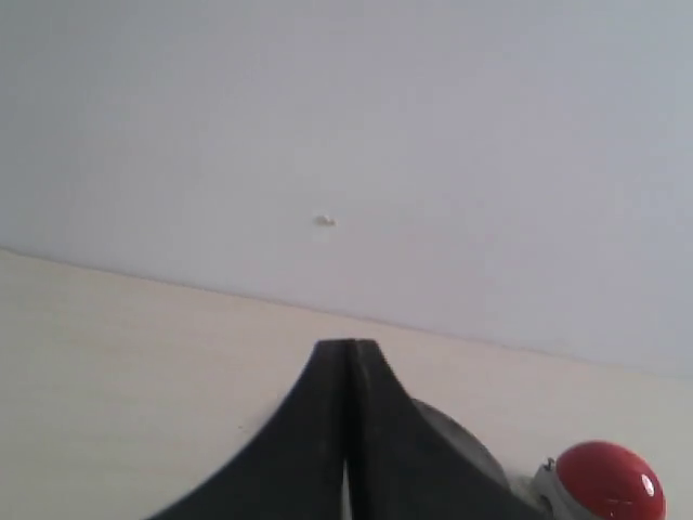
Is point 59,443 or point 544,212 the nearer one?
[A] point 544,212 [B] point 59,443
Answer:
B
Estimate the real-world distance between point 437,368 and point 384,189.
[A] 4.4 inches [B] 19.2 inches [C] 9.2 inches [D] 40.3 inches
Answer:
C
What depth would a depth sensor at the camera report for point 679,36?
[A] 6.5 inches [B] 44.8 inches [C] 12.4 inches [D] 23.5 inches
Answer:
D
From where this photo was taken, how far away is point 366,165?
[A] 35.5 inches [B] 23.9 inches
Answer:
B
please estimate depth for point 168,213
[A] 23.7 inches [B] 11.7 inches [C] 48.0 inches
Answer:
A
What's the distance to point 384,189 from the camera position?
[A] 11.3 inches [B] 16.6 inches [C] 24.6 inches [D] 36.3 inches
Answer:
C
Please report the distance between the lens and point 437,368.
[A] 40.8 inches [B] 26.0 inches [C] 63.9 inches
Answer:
B
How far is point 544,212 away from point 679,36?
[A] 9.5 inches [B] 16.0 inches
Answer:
A
